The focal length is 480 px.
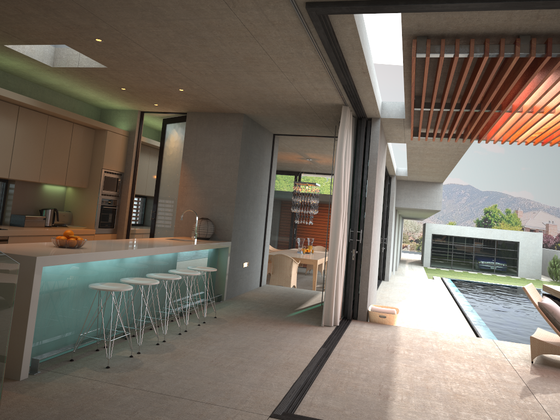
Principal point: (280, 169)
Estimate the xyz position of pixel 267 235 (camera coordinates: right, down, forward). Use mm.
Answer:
(-242, 1297, 9495)

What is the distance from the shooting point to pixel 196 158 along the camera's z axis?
7896mm

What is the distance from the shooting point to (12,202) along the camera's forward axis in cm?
672

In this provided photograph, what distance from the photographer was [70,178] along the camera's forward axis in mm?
7252

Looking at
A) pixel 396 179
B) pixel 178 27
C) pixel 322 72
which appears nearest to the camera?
pixel 178 27

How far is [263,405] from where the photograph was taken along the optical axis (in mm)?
3486

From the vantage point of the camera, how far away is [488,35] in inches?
153

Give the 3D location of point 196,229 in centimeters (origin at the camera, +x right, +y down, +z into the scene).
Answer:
(-120, 86, 689)

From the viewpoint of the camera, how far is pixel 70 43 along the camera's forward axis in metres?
5.02

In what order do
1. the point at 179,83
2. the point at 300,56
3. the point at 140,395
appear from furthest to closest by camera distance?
the point at 179,83 → the point at 300,56 → the point at 140,395

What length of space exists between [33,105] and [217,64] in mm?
2633

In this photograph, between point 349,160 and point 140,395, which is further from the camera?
point 349,160

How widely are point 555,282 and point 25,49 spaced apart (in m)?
30.3

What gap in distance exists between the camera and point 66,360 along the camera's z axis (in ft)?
13.3

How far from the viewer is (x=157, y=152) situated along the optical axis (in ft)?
31.7

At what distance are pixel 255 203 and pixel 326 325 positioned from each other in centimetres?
295

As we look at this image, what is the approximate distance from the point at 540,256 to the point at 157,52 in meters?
30.2

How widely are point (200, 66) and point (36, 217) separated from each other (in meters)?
3.46

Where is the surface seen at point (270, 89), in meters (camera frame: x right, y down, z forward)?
(-0.12, -1.01, 6.16)

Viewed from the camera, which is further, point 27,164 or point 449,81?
point 27,164

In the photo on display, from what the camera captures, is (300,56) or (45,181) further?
(45,181)

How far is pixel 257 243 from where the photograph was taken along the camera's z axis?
29.1ft

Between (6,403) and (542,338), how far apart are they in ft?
17.6
